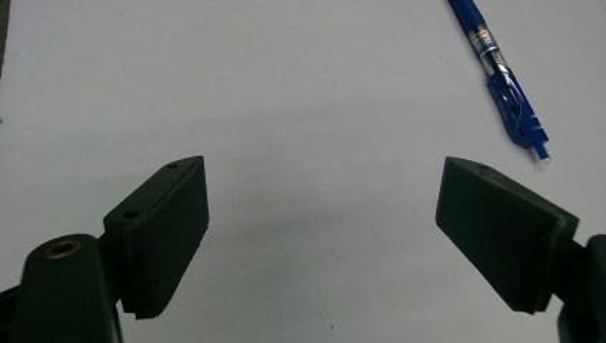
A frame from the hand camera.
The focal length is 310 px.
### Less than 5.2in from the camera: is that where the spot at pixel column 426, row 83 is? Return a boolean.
False

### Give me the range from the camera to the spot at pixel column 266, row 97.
6.8in or so.

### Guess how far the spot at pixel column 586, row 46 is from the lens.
About 8.6in from the camera.

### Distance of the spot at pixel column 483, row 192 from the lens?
Around 3.4in.

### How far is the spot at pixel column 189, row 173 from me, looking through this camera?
The spot at pixel column 189, row 173 sits about 3.5in away.

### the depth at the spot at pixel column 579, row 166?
Roughly 7.2in from the viewpoint.

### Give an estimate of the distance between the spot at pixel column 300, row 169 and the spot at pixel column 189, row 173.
The distance is about 3.1in.

